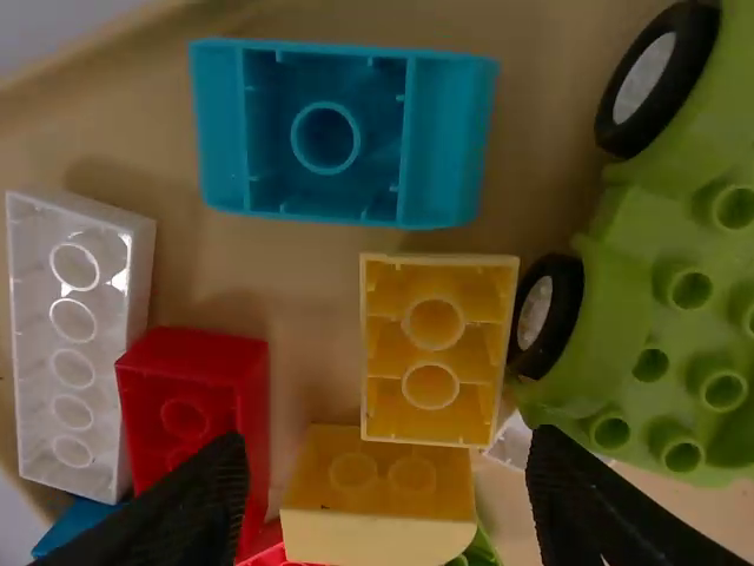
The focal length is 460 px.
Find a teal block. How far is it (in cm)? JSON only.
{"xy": [343, 132], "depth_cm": 9.2}
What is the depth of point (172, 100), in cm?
10.7
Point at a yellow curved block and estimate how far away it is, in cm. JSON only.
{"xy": [379, 501], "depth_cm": 11.7}
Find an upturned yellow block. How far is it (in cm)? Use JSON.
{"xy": [430, 351], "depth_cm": 10.5}
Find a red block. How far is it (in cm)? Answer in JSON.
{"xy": [194, 407], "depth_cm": 11.5}
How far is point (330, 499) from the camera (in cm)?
11.8
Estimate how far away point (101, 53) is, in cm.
10.0
